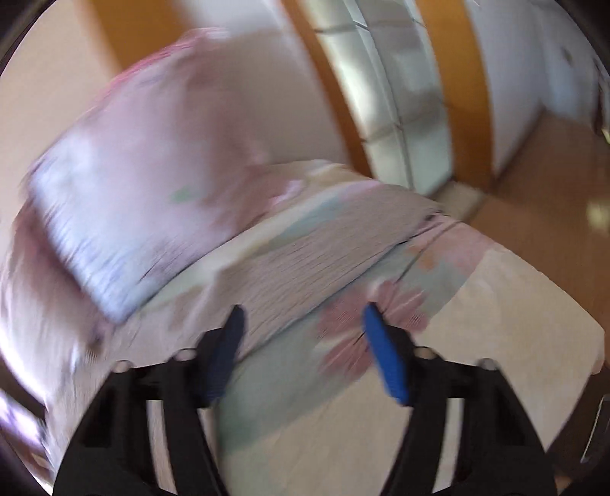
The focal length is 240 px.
Which one is more in the foreground, the spot at x=127, y=290 or the spot at x=469, y=125? Answer: The spot at x=127, y=290
Please report the distance between the lens and the spot at x=340, y=155. (in m) Answer: 0.564 m
Say the depth of the spot at x=122, y=242. (in m) Answer: 0.288 m
Need depth of the spot at x=410, y=139 from the camera. (in m) Answer: 1.173 m
the camera and the spot at x=456, y=206 less than 0.63 m apart? True or false? Answer: False
Camera distance of the spot at x=133, y=340 in m? Answer: 0.313 m
